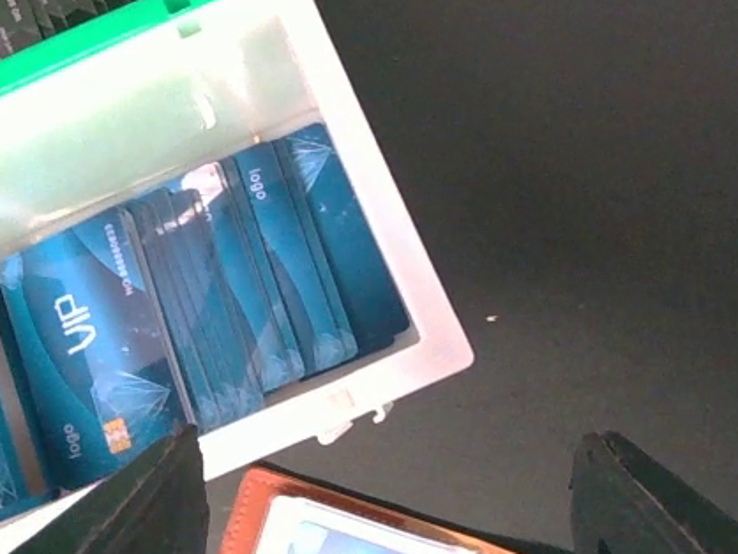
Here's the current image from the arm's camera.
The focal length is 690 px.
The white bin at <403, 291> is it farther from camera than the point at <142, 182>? Nope.
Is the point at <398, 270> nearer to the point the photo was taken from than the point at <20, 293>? Yep.
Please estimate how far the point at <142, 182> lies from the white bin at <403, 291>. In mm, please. 128 mm.
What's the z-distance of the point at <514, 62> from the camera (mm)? 261 mm.
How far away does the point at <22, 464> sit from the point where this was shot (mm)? 233 mm.
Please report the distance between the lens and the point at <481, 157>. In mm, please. 257 mm.
